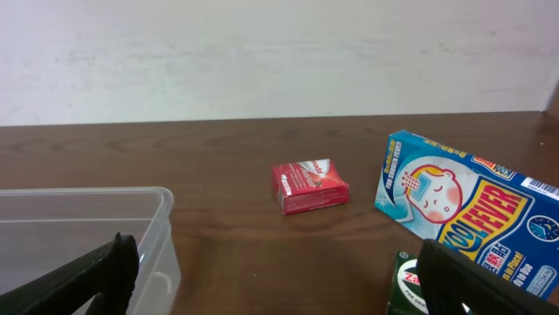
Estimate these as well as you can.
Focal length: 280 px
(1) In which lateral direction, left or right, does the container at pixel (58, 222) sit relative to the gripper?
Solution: left
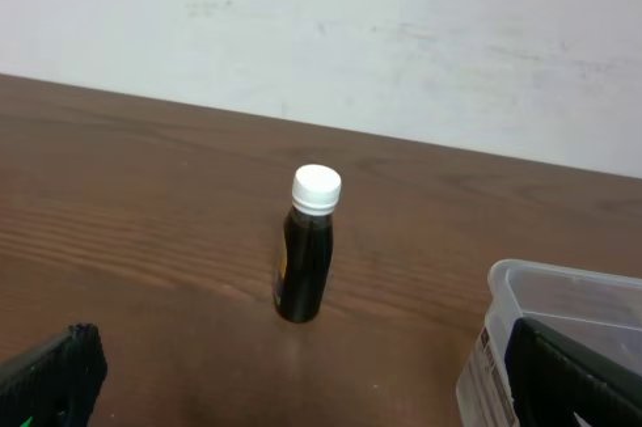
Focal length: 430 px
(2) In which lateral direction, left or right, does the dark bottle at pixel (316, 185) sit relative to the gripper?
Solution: right
